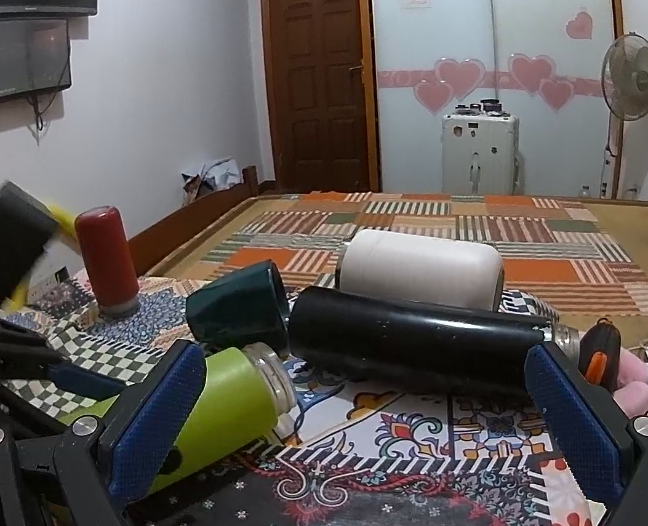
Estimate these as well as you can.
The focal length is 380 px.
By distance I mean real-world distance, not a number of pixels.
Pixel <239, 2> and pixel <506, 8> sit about 6.2 feet from each other.
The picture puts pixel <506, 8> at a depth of 5.1 feet.
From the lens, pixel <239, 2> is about 7.6 feet away.
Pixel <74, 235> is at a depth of 4.2 feet.
